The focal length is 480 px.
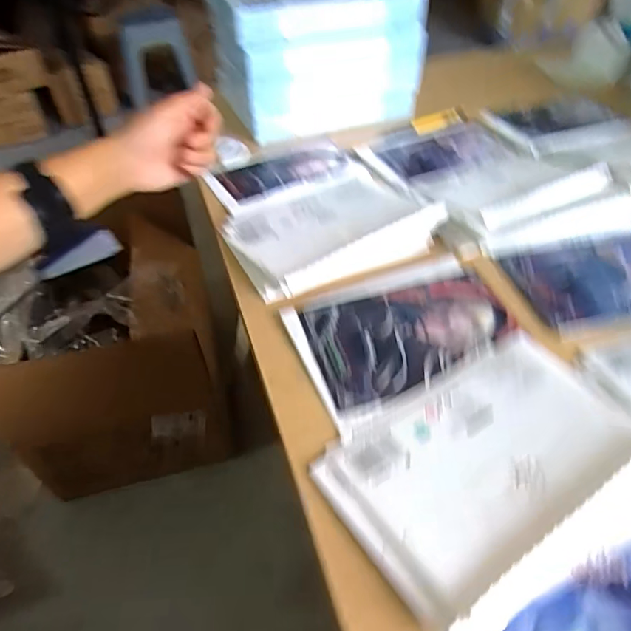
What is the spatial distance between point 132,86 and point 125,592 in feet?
7.994

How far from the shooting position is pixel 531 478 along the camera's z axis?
28.7 centimetres

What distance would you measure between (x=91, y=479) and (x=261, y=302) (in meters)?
0.805

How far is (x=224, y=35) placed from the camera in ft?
2.317

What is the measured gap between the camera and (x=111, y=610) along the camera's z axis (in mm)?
875

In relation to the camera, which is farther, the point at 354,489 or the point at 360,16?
the point at 360,16

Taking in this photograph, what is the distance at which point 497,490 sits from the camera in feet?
0.933

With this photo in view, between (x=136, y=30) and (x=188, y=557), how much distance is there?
222.0 centimetres

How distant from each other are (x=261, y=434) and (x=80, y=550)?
0.438m

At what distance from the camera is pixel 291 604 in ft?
2.744

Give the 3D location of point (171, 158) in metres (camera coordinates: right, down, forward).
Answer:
(-0.140, -0.152, 0.462)

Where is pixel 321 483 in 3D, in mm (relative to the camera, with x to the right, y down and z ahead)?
(4, 107, 304)

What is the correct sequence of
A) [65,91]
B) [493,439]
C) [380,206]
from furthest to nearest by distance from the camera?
1. [65,91]
2. [380,206]
3. [493,439]

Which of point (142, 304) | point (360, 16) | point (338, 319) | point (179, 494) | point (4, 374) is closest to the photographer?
point (338, 319)

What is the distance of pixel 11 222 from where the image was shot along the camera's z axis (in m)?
0.382

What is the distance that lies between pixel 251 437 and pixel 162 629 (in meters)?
0.431

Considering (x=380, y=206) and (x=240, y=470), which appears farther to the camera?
(x=240, y=470)

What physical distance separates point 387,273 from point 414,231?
52 mm

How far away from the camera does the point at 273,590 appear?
0.854m

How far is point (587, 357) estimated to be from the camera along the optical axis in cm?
37.1

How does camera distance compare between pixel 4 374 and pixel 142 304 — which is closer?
pixel 4 374

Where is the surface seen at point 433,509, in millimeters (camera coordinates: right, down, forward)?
(69, 114, 281)

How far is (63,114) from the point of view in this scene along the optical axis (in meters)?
2.276
